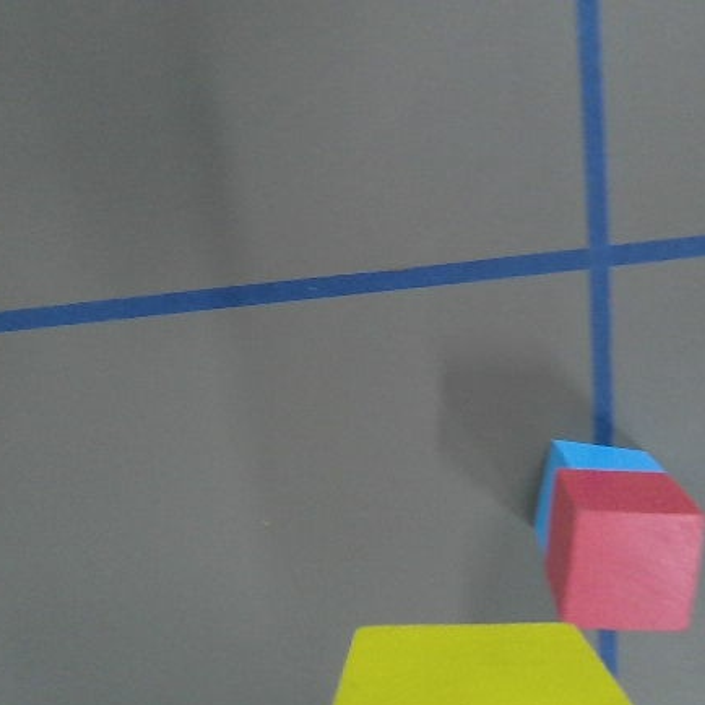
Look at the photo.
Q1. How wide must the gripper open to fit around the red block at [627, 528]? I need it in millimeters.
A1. 60 mm

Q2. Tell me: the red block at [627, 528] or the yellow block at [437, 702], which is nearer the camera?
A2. the yellow block

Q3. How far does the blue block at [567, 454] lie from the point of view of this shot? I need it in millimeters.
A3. 360 mm

